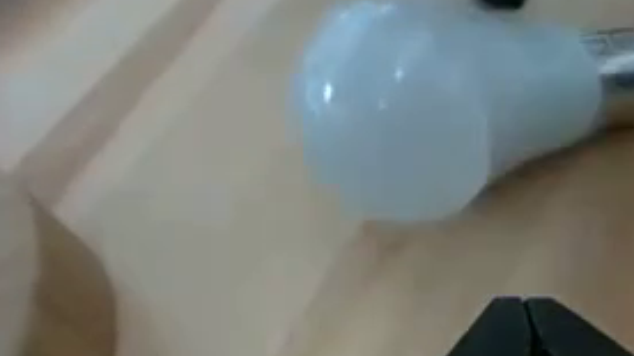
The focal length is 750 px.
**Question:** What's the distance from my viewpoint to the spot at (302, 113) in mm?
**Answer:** 171

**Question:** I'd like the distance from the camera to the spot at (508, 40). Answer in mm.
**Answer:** 162

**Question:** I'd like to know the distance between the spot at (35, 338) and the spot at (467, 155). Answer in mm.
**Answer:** 115

